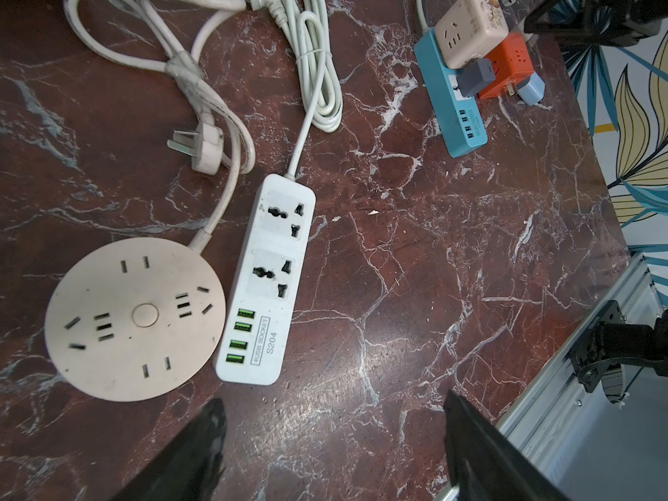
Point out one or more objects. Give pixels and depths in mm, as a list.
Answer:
- round pink socket disc [133,319]: 187 mm

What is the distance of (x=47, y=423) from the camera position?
0.182m

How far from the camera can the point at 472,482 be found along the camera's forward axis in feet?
0.262

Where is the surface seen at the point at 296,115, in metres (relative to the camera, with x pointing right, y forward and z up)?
(-0.040, 0.296, 0.134)

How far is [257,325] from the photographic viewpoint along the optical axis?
0.220 metres

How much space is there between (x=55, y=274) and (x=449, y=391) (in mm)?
386

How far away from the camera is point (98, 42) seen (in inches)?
8.57

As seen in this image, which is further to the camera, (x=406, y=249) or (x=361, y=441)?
(x=406, y=249)

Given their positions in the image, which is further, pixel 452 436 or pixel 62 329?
pixel 62 329

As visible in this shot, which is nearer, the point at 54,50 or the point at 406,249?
the point at 54,50

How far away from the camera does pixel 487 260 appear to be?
0.404 meters

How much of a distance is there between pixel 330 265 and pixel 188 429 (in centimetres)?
21.7

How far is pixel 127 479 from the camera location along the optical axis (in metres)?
0.195

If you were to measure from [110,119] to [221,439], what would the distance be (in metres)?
0.244

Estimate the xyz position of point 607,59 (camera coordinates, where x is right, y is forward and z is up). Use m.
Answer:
(0.593, 0.602, 0.388)

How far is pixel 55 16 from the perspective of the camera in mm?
215

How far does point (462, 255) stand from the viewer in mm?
381

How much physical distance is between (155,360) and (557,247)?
0.607m
